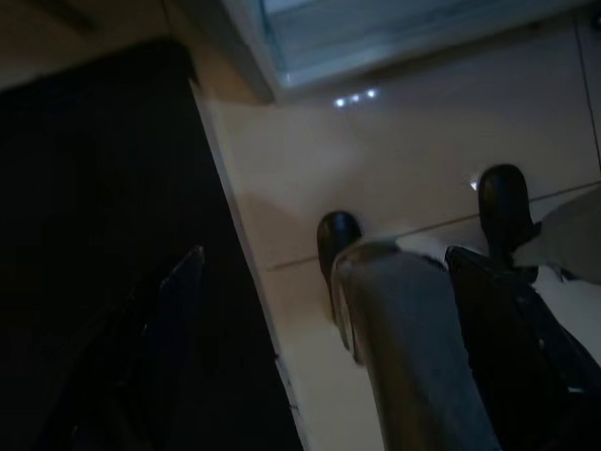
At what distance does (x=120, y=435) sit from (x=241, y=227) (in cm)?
57.3

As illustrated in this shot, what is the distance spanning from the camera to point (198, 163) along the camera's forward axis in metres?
0.621

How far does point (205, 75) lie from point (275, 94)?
0.449 ft

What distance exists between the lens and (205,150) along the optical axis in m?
0.619

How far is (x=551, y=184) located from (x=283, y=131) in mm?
421

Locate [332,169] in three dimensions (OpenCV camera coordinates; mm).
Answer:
(50, -85, 620)

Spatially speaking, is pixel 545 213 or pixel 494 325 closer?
pixel 494 325

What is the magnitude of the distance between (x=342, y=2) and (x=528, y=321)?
35.5 cm

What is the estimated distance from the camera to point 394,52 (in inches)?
20.89

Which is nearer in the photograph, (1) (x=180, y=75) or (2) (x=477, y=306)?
(2) (x=477, y=306)

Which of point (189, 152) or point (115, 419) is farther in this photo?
point (189, 152)

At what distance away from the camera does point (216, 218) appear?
634mm

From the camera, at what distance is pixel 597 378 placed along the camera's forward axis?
6.6cm

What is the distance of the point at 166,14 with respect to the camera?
0.592m

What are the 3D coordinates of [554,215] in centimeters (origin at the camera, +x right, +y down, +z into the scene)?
(28.5, -1.1, 45.1)

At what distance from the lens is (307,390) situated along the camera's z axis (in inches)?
26.36

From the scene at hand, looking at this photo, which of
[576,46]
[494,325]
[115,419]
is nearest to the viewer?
[115,419]

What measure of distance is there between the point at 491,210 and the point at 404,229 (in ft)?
0.422

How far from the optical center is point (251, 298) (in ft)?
2.134

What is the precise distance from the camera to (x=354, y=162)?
24.33 inches

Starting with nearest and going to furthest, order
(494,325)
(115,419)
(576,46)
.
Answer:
(115,419)
(494,325)
(576,46)

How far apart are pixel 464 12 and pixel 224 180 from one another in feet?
1.304

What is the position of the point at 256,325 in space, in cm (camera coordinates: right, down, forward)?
(-7.0, 16.2, 65.6)
